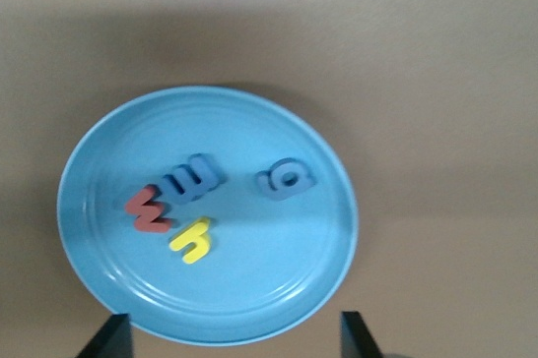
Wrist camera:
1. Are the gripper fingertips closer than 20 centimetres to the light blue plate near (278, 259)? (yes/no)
Yes
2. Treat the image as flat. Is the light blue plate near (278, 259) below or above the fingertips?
Above
